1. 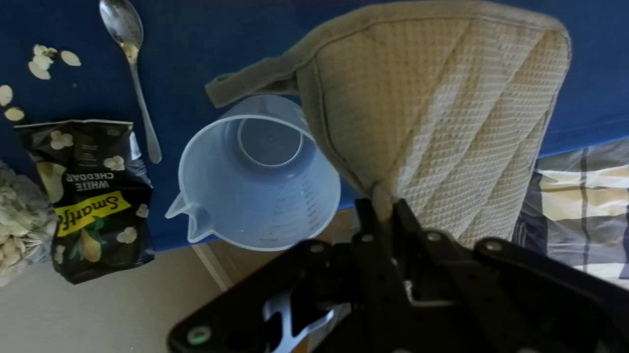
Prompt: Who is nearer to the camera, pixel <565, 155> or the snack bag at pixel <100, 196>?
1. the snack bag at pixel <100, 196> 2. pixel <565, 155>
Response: 1

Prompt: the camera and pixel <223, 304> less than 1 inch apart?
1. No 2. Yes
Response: 1

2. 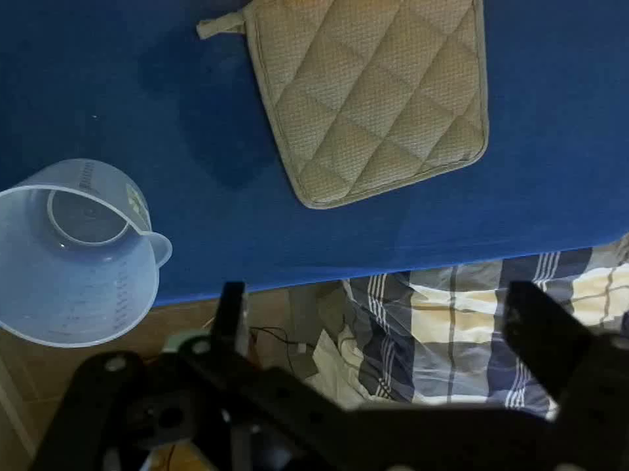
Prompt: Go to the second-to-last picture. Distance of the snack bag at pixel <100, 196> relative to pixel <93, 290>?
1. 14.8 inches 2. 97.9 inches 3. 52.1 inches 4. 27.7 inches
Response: 4

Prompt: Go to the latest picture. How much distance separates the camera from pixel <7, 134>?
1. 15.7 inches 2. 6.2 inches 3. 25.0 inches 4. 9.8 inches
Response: 1

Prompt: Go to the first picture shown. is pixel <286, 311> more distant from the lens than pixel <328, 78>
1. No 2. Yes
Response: 1

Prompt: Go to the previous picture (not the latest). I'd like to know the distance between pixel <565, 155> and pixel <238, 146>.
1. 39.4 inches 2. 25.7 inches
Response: 2

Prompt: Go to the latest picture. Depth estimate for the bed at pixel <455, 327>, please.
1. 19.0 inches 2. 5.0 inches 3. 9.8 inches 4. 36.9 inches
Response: 4

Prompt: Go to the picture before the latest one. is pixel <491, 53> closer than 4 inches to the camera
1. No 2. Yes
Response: 1

